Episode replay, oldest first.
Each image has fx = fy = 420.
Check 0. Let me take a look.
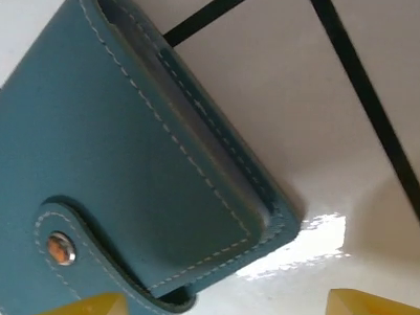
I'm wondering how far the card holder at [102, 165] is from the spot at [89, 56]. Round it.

1 inch

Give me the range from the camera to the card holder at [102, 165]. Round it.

4 inches

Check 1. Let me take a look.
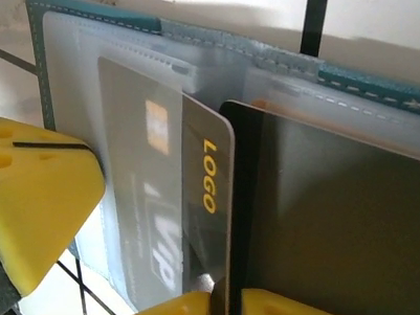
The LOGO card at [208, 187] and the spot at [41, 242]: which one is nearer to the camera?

the LOGO card at [208, 187]

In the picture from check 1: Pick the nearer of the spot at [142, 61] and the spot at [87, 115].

the spot at [142, 61]

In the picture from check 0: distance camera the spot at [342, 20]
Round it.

3 inches

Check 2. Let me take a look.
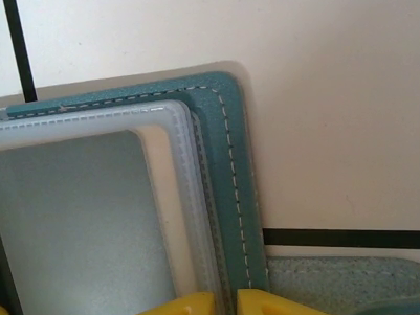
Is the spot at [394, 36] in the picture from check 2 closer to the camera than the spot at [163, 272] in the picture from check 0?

yes

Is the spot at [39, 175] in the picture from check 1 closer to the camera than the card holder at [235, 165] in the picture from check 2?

no

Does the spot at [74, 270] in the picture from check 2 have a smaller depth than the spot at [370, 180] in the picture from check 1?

no

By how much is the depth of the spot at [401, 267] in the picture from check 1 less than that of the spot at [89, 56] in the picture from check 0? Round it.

1 inch

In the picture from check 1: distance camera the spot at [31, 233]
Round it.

4 inches

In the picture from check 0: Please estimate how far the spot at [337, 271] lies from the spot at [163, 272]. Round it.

2 inches

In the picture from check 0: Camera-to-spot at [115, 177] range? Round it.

4 inches

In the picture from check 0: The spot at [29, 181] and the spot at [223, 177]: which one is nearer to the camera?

the spot at [223, 177]

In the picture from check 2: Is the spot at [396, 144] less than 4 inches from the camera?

yes

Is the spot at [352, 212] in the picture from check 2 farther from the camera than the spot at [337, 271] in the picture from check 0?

no

